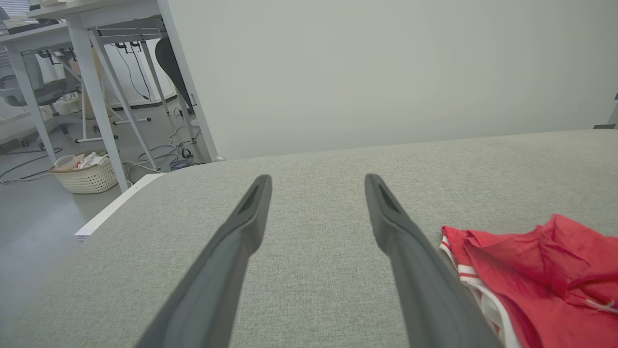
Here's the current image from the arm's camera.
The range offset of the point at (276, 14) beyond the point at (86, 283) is 309mm.
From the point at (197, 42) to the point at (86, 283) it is 599mm.
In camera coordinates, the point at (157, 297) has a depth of 237mm.
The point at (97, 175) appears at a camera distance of 1202mm.
